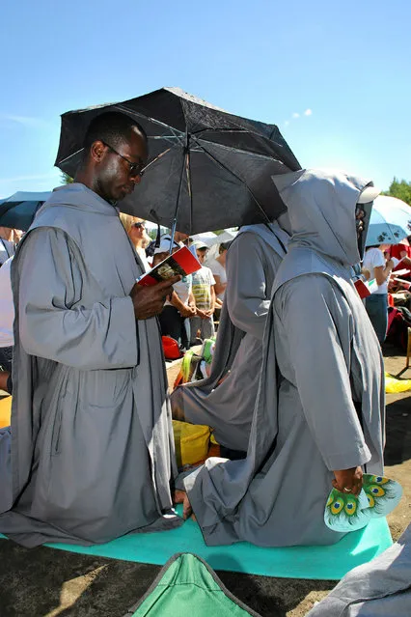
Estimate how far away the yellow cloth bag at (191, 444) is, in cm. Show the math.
Edges: (183, 422), (183, 468)
True size ~ 33.8 cm
Apparent size = 468 - 422 = 46 px
Focal length ~ 530 px
Distance = focal length * true size / apparent size = 530 * 33.8 / 46 = 389.4 cm
